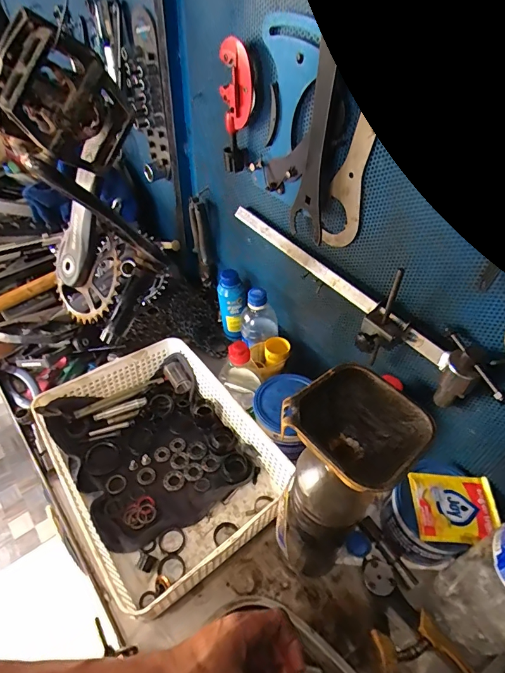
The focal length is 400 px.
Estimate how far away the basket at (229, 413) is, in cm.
56.3
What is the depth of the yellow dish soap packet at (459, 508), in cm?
47.4
